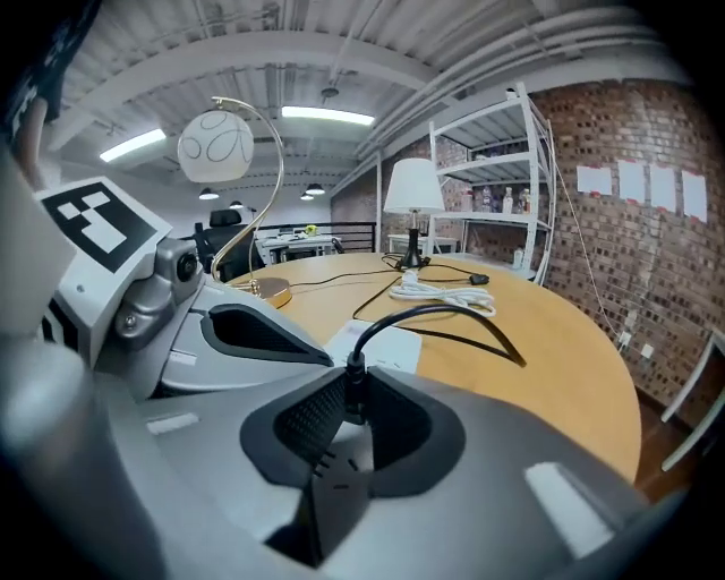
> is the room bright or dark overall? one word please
bright
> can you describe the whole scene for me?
it's a fisheye view of a workshop or office-like room, with grey robot or gripper parts filling the foreground. a rounded wooden table holds two lamps and some black and white cables. behind it are a white metal shelf, a brick wall with papers stuck on it, and desks further back.
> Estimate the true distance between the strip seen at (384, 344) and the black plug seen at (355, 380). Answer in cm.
6
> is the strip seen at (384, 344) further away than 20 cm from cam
no
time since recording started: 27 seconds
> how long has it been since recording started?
it's been 27 seconds since recording started.
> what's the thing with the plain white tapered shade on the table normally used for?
it's a lamp, so it's normally used to light up the area around it.
